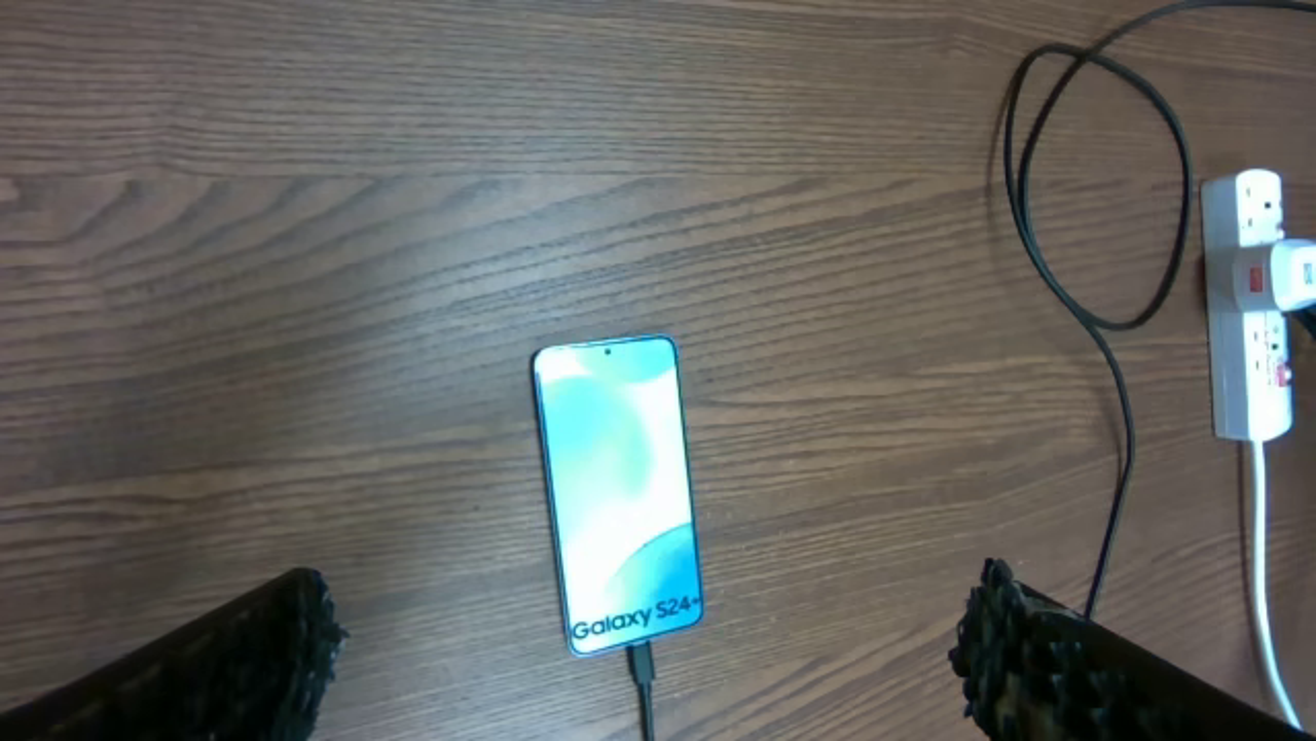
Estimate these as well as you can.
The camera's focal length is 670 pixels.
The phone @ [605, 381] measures 7.4 cm across.
